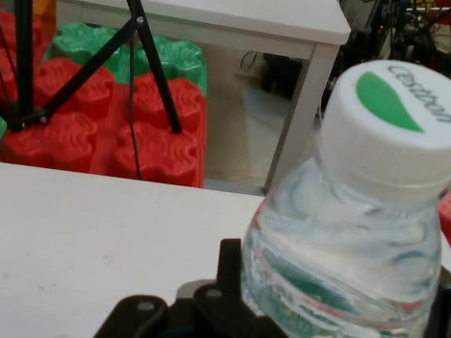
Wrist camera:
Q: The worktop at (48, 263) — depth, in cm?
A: 56.5 cm
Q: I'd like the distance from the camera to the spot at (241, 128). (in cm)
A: 182.7 cm
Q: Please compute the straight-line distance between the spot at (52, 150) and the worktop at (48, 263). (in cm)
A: 26.2 cm
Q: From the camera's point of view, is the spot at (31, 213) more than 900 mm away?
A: nope
